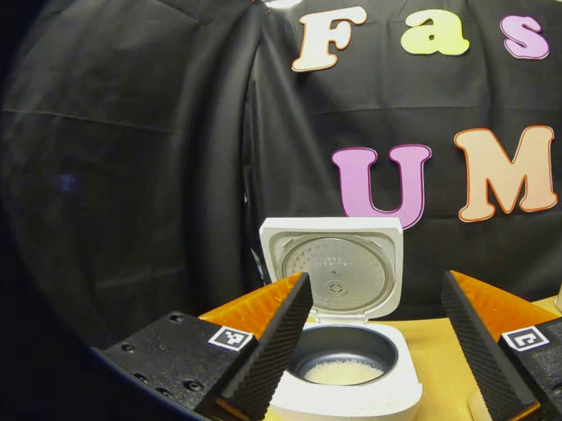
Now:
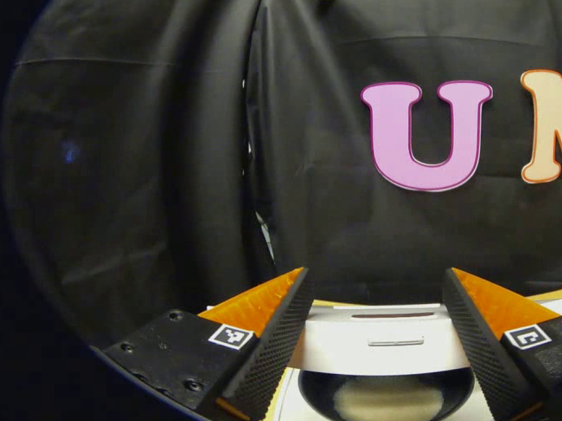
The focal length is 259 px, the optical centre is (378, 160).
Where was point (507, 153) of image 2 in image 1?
[447, 199]
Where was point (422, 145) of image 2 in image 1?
[380, 197]
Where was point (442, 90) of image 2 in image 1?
[392, 153]
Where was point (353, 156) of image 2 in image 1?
[327, 207]
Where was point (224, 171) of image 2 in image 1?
[227, 215]
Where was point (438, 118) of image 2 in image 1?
[391, 174]
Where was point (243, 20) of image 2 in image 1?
[238, 90]
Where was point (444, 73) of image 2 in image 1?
[394, 138]
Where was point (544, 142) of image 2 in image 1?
[477, 189]
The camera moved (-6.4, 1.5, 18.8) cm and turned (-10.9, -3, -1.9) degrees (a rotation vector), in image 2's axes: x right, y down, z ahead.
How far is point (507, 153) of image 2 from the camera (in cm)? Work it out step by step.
Match in image 1: (447, 199)
Lens distortion: too large to triangulate
Estimated depth ≈ 57.3 cm
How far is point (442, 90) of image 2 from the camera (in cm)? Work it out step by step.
Match in image 1: (392, 153)
Lens distortion: too large to triangulate
Estimated depth ≈ 58.9 cm
